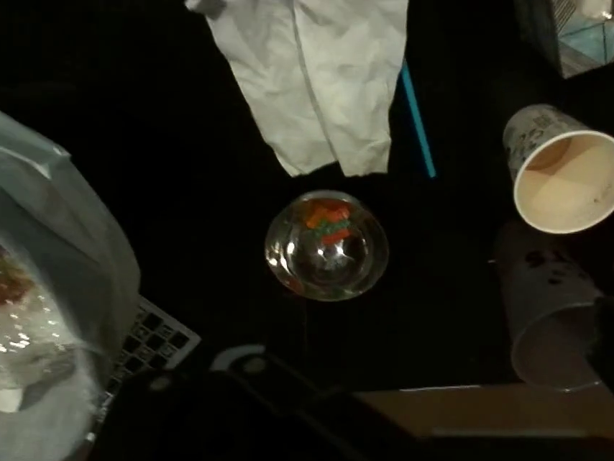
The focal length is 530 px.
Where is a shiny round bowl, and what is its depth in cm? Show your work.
Pixel: (326, 243)
Edge pixels: (286, 207), (368, 289)
Size in pixels = sqrt((368 - 286)**2 + (289 - 207)**2) = 116 px
Actual size ~ 11.9 cm
Distance from the camera = focal length * actual size / size in pixels = 530 * 11.9 / 116 = 54.4 cm
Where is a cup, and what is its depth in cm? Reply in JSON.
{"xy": [569, 162], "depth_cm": 50.2}
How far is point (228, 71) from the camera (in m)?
0.49
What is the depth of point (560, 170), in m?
0.51
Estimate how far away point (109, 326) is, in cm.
33.1
